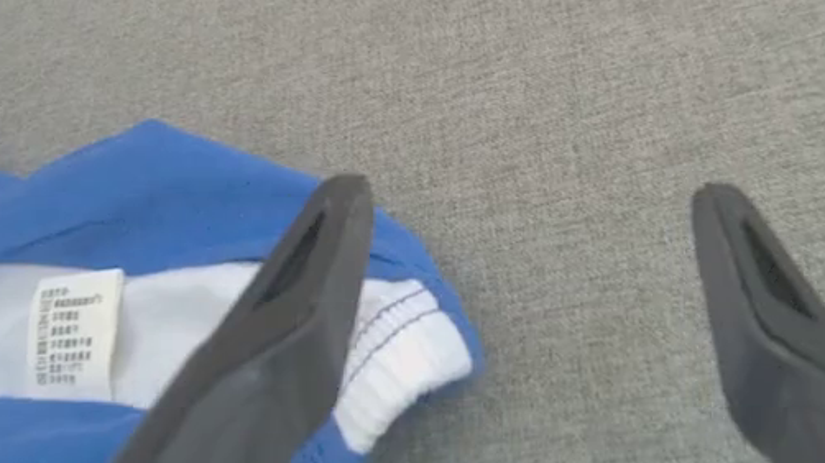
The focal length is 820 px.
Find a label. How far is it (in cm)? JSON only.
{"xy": [74, 317], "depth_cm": 17.3}
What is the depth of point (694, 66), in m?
0.177
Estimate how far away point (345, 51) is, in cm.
21.8
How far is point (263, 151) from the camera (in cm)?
20.9
